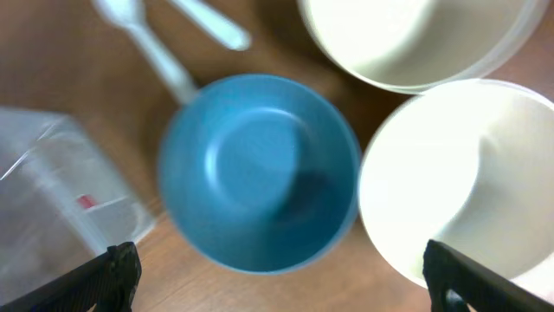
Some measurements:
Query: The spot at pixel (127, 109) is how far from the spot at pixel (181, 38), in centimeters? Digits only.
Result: 9.7
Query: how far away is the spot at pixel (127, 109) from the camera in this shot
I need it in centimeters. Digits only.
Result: 30.7
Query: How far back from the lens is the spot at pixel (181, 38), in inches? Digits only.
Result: 11.5
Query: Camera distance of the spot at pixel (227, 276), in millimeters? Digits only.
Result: 316
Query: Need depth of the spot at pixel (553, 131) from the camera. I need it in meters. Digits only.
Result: 0.223
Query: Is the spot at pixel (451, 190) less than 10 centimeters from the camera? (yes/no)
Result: no
